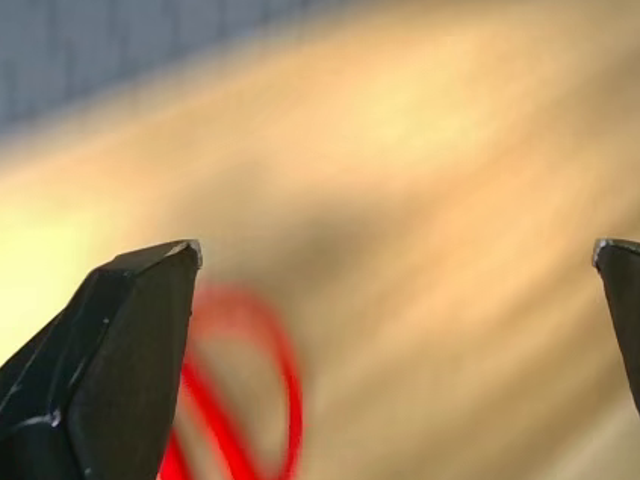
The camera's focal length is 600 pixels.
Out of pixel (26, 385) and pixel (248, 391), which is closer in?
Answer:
pixel (26, 385)
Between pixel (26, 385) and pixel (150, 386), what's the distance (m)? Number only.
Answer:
0.020
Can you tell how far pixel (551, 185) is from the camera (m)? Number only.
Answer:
0.288
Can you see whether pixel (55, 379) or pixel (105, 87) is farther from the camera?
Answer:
pixel (105, 87)
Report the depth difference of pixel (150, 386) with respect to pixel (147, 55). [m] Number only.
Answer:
-0.193
